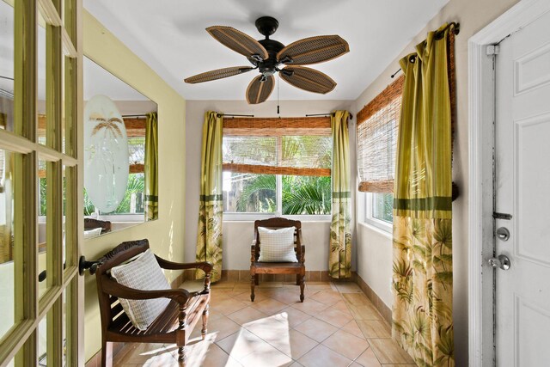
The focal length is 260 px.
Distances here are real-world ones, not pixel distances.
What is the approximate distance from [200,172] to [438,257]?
9.42 ft

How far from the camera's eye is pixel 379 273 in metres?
2.69

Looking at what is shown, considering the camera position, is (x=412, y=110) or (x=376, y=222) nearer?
(x=412, y=110)

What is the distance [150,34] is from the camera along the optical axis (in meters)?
2.03

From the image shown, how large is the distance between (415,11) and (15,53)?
215cm

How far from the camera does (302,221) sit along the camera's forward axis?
140 inches

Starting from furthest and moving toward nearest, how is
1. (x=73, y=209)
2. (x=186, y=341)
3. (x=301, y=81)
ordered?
(x=301, y=81)
(x=186, y=341)
(x=73, y=209)

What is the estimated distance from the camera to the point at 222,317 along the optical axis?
252 cm

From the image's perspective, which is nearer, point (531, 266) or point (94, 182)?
point (531, 266)

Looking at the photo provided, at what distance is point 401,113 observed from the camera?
194 cm

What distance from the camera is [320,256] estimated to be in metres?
3.48

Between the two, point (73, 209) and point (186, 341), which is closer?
point (73, 209)

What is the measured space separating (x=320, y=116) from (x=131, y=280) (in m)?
2.86

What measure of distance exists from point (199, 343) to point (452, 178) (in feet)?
7.44

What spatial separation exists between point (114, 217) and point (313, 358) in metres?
1.86

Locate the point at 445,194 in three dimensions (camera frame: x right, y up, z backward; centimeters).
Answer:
(104, -7, -156)

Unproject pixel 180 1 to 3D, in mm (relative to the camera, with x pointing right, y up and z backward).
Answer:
(-619, 1188, -1665)

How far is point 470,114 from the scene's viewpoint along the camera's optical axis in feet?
4.74

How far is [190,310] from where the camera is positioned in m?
1.94

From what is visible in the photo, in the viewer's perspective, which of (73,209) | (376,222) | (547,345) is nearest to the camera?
(73,209)

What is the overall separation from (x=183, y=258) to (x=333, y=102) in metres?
2.94

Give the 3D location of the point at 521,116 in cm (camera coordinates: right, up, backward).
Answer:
(122, 33, -126)

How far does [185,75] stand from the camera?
2734 millimetres
